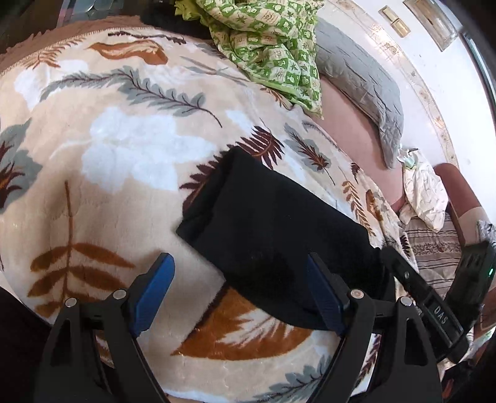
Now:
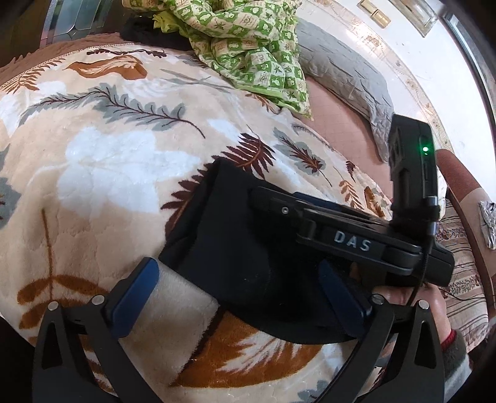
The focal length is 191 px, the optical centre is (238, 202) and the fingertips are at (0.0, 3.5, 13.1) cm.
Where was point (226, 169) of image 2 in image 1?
[241, 158]
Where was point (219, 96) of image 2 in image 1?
[237, 88]
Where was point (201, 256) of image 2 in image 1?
[214, 233]
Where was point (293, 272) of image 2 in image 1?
[293, 257]
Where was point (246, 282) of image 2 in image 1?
[251, 262]
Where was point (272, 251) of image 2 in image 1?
[276, 237]
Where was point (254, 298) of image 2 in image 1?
[256, 277]
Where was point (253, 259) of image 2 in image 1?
[259, 241]
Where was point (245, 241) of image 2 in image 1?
[253, 225]
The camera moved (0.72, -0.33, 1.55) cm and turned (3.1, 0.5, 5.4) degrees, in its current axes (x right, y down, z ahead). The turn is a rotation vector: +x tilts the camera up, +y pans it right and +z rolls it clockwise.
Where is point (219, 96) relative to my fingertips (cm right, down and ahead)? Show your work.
Match in image 1: (237, 88)
Lens distortion: too large to triangulate
Depth by eye: about 24.1 cm
Right of the camera: about -2.6 cm
Down from the camera: about -15.0 cm
Offset = (right, down, depth) - fingertips = (-2.6, -15.0, 24.1) - (0.0, 3.5, 13.1) = (-2.6, -18.5, 11.0) cm
Between the fingers? no
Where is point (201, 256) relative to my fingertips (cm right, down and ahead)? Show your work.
Match in image 1: (214, 233)
Lens distortion: too large to triangulate
Depth by eye: about 11.3 cm
Right of the camera: about -2.3 cm
Down from the camera: about 3.3 cm
Offset = (right, down, depth) - fingertips = (-2.3, 3.3, 11.3) - (0.0, 3.5, 13.1) = (-2.3, -0.2, -1.8) cm
Between the fingers? maybe
